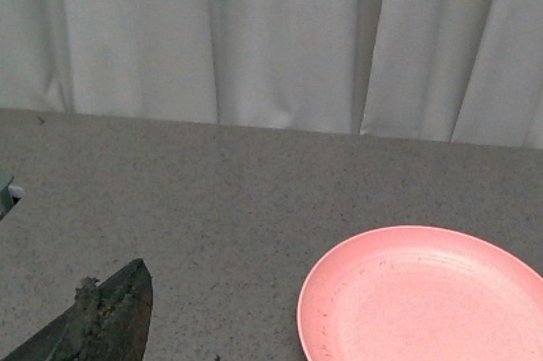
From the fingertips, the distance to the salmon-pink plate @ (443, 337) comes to 36.4 centimeters.
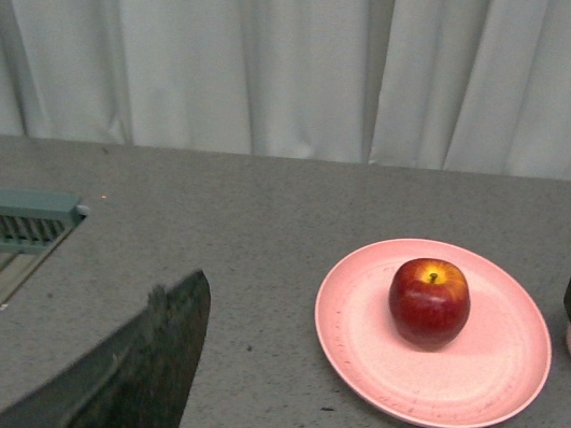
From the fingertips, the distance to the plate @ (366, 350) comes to 33.4 centimeters.
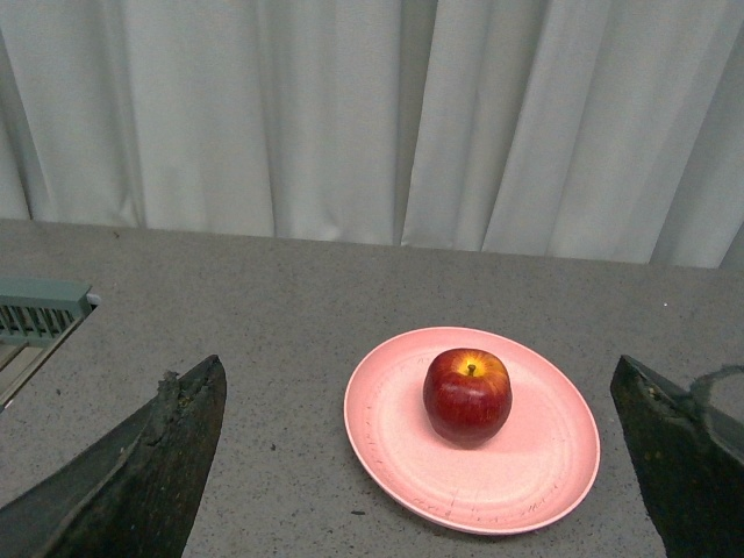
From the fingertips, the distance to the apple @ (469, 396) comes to 29.4 centimeters.
